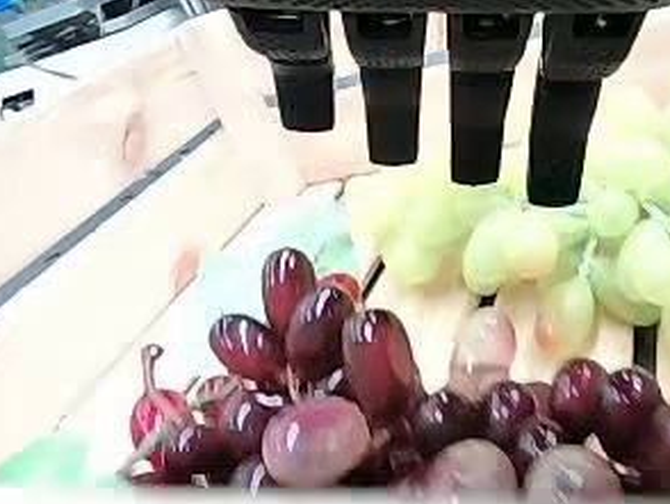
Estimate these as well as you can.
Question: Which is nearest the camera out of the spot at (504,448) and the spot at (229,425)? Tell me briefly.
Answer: It looks like the spot at (504,448) is nearer.

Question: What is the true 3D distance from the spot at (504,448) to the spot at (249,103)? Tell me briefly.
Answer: About 31.6 centimeters apart.

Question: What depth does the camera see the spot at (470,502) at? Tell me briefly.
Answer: It's roughly 15.2 centimeters from the lens.

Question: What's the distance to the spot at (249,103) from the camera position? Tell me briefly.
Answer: It's about 43.6 centimeters away.

